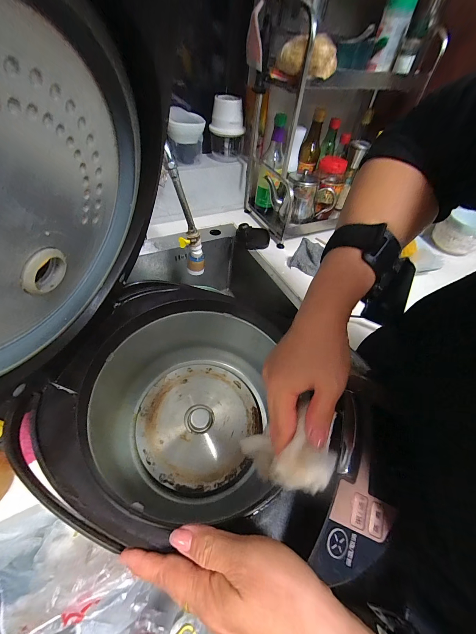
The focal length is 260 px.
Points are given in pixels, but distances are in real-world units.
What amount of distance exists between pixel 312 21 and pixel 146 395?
76.0cm

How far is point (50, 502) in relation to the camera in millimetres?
209

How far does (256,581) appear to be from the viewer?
147 mm

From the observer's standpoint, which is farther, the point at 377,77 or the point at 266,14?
the point at 377,77

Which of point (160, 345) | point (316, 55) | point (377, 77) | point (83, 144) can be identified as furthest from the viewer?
point (377, 77)

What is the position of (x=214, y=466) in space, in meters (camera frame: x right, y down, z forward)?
(-0.030, 0.195, 0.334)

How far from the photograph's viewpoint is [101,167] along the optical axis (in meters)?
0.201

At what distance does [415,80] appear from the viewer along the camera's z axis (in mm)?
708

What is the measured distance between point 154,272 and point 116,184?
0.499m

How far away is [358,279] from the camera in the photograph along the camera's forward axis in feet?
0.742

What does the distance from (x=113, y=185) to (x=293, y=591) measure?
1.046 feet

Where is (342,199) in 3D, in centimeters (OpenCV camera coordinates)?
(37.6, -42.2, 92.3)

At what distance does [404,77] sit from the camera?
68.5cm

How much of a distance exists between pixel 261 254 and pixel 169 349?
434mm

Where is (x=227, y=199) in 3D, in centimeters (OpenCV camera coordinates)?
(-3.4, -38.1, 83.0)

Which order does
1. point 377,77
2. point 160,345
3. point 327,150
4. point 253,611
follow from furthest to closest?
point 327,150
point 377,77
point 160,345
point 253,611

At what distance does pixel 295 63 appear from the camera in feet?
1.747

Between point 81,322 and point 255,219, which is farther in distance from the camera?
point 255,219

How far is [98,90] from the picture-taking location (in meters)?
0.167

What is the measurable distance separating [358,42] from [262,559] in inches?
34.43

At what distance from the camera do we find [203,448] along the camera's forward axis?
346mm

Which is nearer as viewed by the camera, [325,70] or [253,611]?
[253,611]

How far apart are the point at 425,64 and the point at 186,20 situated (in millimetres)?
668
